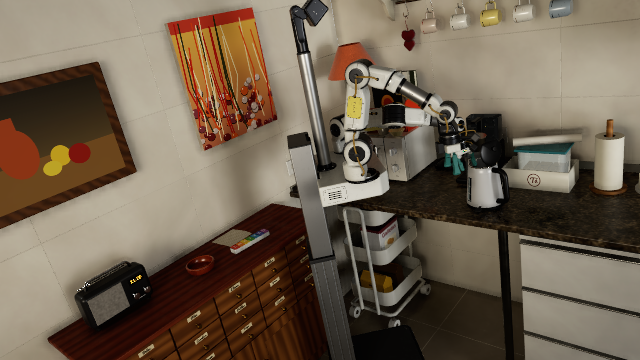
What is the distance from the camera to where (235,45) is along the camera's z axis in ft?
7.445

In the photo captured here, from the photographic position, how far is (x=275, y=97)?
8.319 ft

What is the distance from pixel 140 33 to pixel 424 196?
1474 millimetres

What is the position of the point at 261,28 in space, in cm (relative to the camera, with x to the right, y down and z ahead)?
(-30.3, -78.5, 241.6)

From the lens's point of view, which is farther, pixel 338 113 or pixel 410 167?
pixel 338 113

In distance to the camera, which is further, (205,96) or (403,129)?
(403,129)

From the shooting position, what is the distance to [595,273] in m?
1.757

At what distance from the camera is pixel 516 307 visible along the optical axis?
2.751 meters

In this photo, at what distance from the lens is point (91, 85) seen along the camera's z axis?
1775 millimetres

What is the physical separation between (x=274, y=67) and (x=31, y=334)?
1636 mm

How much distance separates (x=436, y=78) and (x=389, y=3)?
1.574ft

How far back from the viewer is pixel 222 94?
7.342 feet

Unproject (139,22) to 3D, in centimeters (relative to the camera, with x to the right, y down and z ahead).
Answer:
(-74.4, -64.9, 192.1)

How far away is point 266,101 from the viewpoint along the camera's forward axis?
96.65 inches

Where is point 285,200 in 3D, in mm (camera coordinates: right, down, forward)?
(-197, 117, 2668)

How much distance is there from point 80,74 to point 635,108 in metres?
2.287

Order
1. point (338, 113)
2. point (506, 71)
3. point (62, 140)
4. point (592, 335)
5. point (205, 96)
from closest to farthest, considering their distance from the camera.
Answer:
1. point (62, 140)
2. point (592, 335)
3. point (205, 96)
4. point (506, 71)
5. point (338, 113)

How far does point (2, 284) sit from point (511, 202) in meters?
2.020

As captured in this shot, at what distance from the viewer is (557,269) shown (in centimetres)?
184.8

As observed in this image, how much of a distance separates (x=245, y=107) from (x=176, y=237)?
721mm

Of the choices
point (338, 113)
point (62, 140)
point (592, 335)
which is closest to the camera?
point (62, 140)

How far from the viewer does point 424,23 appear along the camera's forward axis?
236.2 cm

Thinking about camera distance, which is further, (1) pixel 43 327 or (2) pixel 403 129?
(2) pixel 403 129
